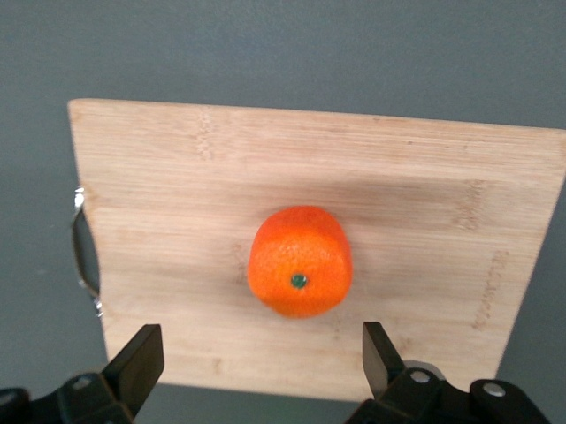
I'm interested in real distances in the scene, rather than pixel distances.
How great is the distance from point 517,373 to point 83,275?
14.80 inches

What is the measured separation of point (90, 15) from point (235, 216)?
160 mm

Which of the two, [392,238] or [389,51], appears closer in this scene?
[389,51]

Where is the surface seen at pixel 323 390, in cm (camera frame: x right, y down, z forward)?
(3.3, 15.2, 29.5)

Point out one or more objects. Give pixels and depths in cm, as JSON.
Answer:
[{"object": "orange", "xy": [300, 261], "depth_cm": 19.7}]

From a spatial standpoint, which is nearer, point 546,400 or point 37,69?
point 37,69

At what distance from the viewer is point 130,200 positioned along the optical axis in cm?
24.8

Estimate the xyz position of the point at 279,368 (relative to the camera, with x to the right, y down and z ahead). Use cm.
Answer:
(-0.6, 13.0, 29.0)

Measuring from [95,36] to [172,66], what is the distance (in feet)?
0.173

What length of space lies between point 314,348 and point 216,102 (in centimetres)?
20.5

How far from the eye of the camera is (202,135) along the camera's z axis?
9.04 inches

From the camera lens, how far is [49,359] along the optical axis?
0.315 meters

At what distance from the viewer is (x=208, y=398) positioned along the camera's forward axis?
0.319 metres

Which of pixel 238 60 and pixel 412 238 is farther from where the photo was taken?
pixel 412 238

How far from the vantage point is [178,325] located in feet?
0.928

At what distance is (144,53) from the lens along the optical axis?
0.223 metres

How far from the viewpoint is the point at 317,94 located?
0.226 m

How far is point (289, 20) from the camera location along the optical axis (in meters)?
0.213
